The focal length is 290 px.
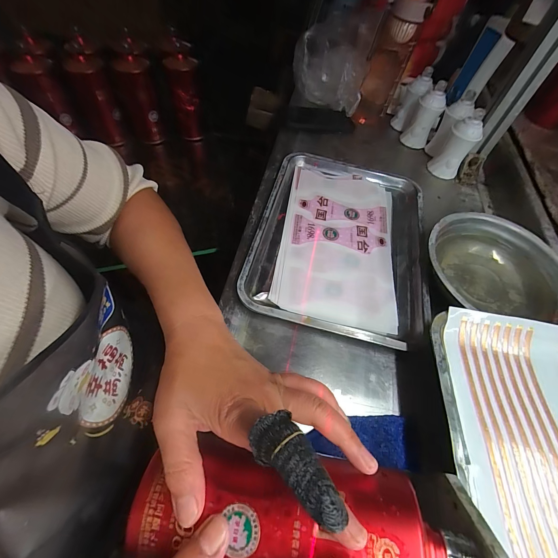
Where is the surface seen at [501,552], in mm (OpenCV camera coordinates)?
(132, 162, 170)

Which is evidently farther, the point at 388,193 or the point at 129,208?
the point at 388,193

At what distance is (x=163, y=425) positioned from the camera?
0.18 m

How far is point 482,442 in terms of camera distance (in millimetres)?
275

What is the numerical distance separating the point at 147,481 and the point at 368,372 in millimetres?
255

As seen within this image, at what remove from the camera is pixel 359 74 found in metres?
0.64

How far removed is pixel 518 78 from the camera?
0.46m

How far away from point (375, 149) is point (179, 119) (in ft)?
1.70

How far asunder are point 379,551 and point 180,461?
12.1 cm

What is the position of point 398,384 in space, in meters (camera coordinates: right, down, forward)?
(0.145, 0.129, 0.348)

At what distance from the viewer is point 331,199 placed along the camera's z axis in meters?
0.51

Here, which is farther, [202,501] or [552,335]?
[552,335]

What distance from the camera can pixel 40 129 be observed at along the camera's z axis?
0.22 m

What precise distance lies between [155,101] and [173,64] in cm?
10.3

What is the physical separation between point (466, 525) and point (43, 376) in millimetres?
289

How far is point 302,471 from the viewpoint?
0.14m

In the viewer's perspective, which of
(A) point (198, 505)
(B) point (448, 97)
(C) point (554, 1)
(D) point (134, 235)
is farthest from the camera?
(B) point (448, 97)

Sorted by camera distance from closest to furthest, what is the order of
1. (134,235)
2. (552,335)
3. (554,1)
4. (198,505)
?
(198,505)
(134,235)
(552,335)
(554,1)

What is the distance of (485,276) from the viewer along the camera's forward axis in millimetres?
438

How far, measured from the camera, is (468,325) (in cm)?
32.5

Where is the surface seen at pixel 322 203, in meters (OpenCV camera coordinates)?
(0.077, -0.132, 0.499)

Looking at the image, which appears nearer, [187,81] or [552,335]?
[552,335]

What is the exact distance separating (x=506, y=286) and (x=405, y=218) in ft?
0.59
